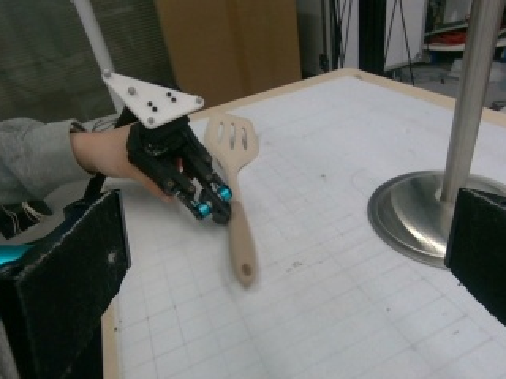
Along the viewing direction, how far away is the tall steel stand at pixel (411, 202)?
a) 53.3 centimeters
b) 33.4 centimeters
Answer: b) 33.4 centimeters
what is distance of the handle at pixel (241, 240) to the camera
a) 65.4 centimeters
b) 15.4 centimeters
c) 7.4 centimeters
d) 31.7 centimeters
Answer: d) 31.7 centimeters
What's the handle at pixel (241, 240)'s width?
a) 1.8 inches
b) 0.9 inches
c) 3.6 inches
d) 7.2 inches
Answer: b) 0.9 inches
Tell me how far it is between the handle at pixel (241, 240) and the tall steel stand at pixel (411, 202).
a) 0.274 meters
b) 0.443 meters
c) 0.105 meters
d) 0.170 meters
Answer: d) 0.170 meters
